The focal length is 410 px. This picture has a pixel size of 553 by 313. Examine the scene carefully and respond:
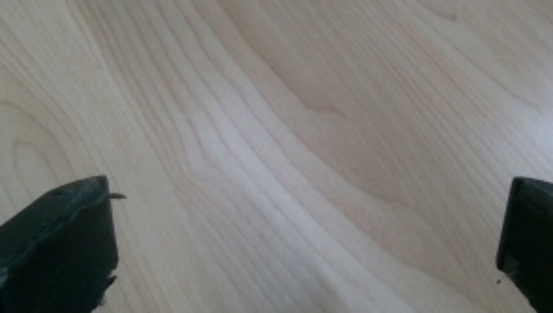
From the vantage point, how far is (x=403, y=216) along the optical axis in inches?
7.02

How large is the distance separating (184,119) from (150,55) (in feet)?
0.12

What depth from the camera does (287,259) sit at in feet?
0.54

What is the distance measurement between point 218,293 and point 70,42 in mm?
132

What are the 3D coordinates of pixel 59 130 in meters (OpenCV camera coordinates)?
(-0.091, -0.011, 0.170)

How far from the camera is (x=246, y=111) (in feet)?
0.61

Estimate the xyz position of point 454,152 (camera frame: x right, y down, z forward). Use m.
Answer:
(0.085, -0.002, 0.195)

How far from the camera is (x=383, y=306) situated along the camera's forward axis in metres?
0.16

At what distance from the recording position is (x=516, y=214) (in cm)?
8.5

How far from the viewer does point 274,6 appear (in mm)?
214

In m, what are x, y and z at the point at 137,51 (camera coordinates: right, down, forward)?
(-0.065, -0.049, 0.191)

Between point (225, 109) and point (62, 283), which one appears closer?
point (62, 283)

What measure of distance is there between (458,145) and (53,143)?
7.19 inches

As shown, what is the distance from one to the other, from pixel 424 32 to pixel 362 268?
13.4cm

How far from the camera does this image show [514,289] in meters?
0.17

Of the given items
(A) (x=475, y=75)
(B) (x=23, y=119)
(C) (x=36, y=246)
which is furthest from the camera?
(A) (x=475, y=75)

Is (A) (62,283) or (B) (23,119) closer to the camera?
(A) (62,283)

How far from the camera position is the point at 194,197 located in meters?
0.17

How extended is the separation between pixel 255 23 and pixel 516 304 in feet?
0.57

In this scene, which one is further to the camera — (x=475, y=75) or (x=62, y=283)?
(x=475, y=75)

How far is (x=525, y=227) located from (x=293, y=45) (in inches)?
5.82

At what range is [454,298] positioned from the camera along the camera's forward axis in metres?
0.17

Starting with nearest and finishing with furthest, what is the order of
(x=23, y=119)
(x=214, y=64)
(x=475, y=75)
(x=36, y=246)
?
(x=36, y=246) → (x=23, y=119) → (x=214, y=64) → (x=475, y=75)
